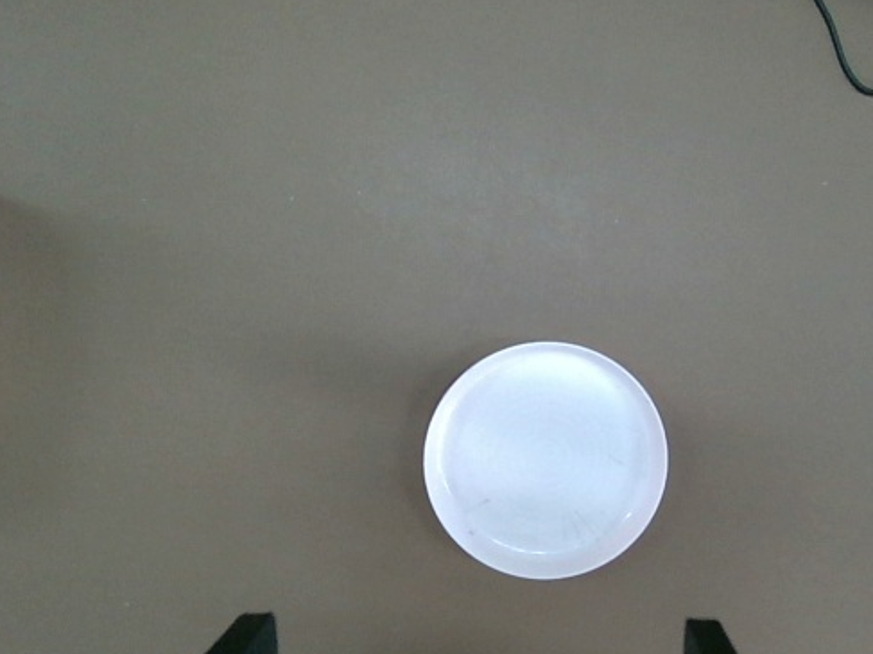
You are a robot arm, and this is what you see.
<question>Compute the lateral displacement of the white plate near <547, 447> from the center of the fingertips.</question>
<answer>right: 2.5 centimeters</answer>
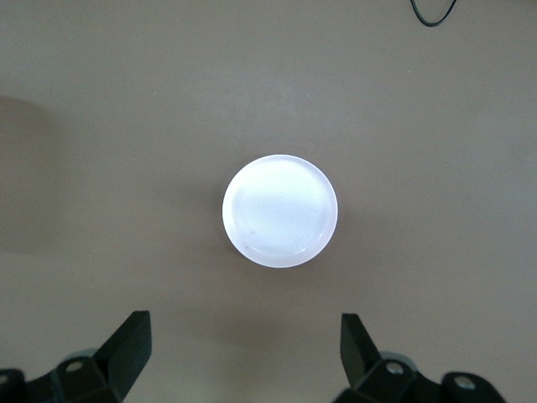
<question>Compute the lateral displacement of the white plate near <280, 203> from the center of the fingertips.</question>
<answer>right: 3.1 centimeters</answer>
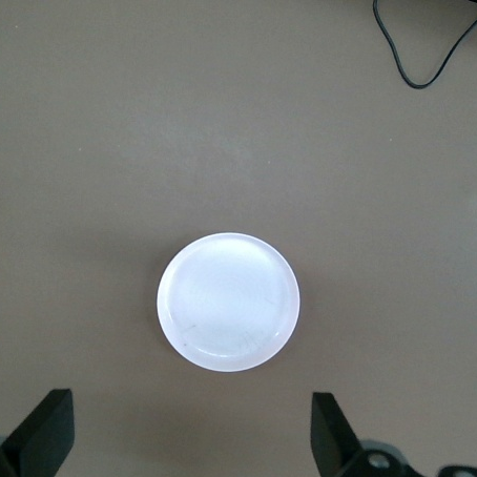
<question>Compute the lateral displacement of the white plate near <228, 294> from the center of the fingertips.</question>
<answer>right: 2.1 centimeters</answer>
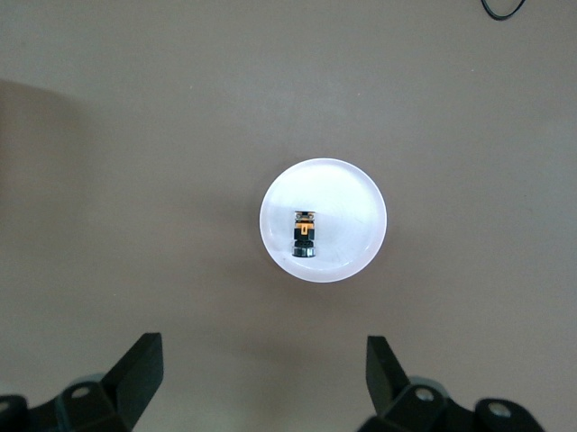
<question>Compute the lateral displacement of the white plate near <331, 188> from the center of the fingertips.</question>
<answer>right: 7.4 centimeters</answer>
